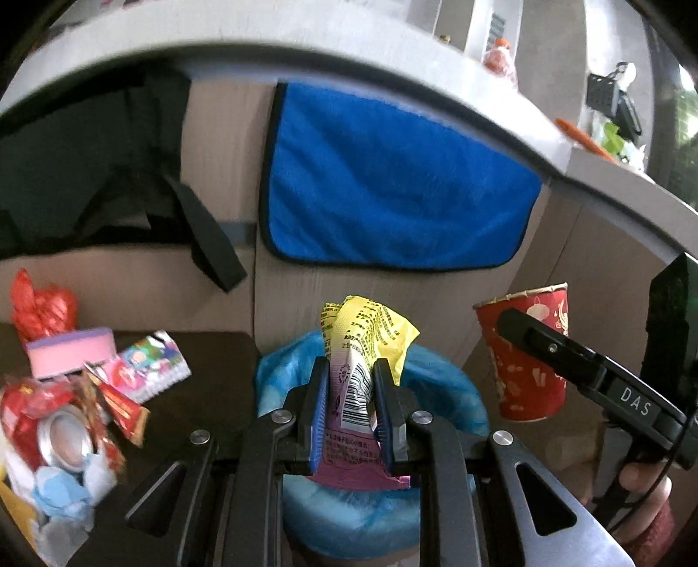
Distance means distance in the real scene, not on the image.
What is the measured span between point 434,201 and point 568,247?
25.4 cm

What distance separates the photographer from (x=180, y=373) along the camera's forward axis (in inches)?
8.08

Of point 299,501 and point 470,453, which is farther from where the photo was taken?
point 299,501

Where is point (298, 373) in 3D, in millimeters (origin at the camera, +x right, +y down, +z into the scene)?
(-52, 78, 256)

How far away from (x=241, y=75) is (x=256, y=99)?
2.7 cm

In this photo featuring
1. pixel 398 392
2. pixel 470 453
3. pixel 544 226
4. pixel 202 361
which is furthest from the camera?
pixel 544 226

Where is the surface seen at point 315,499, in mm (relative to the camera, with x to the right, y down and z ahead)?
(-26, 151, 155)

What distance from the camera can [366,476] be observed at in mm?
105

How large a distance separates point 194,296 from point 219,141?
0.516 ft

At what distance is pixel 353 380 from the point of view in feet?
0.333

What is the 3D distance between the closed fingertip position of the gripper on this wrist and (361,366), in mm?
24

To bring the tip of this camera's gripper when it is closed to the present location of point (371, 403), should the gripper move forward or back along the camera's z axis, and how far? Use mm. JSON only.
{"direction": "back", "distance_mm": 26}

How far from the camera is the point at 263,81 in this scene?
0.515ft

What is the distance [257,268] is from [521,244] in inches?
15.36

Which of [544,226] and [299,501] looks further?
[544,226]

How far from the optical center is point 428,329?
0.401m

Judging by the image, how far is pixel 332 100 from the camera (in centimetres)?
17.6

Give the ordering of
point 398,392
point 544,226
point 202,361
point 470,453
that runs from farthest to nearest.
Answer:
point 544,226 → point 202,361 → point 398,392 → point 470,453

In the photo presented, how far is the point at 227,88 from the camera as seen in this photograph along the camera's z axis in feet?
0.492

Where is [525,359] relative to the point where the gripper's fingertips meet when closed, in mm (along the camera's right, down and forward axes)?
(109, 5, 7)

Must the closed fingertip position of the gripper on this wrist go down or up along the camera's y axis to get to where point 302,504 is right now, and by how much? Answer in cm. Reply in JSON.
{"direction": "down", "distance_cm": 12.1}

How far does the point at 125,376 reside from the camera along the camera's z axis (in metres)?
0.167

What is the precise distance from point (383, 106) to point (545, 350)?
22.2cm

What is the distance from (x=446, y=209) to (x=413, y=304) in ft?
0.453

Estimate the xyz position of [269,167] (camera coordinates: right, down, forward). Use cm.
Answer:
(-6.6, -10.4, 19.5)

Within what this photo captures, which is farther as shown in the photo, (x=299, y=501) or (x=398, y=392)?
(x=299, y=501)

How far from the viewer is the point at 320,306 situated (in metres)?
0.306
